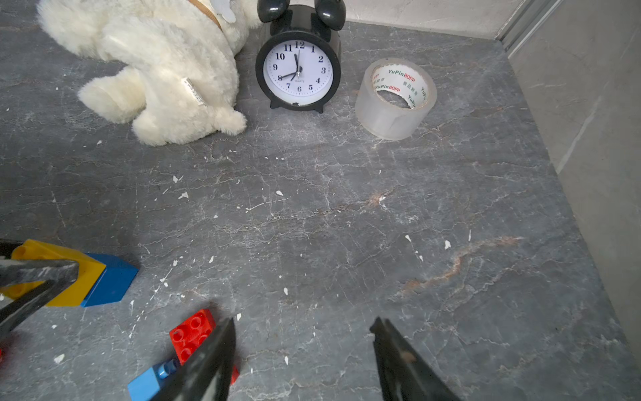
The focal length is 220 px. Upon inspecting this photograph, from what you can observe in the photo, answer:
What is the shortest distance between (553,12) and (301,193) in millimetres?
527

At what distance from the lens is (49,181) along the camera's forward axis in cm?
25.6

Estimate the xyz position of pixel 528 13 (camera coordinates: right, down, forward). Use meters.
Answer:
(0.391, -0.310, 0.398)

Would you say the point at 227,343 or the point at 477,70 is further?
the point at 477,70

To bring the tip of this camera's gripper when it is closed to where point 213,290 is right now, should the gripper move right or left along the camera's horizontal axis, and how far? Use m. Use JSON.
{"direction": "left", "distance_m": 0.098}

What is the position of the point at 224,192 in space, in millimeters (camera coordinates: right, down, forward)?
(-101, -9, 268)

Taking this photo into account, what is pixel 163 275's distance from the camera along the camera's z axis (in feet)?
0.752

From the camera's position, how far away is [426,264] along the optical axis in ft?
0.846

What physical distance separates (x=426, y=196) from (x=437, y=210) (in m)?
0.021

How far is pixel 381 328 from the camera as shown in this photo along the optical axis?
0.267ft

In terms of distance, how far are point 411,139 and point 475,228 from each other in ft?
0.449

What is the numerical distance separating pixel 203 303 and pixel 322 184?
0.177 meters

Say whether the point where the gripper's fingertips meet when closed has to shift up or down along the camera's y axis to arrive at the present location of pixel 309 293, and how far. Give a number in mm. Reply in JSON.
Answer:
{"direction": "down", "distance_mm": 40}

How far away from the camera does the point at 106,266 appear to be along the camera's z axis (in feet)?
0.625

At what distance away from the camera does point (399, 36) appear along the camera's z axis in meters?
0.407

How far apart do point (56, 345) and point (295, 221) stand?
9.48 inches

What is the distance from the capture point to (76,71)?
0.318 meters

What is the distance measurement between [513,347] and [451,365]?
0.239 ft

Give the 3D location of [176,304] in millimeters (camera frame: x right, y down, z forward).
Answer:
(-130, 95, 221)

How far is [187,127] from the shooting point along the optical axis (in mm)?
247

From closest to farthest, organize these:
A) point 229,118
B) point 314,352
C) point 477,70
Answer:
point 314,352 → point 229,118 → point 477,70

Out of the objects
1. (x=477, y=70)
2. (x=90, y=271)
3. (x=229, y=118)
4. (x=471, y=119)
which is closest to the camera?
(x=90, y=271)

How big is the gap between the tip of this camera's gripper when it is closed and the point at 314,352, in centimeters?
14.8

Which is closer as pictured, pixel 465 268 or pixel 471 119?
pixel 465 268

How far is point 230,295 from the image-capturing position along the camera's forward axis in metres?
0.228

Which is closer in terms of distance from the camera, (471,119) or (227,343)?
(227,343)

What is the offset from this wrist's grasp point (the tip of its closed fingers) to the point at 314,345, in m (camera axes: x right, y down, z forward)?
(0.006, 0.080, 0.123)
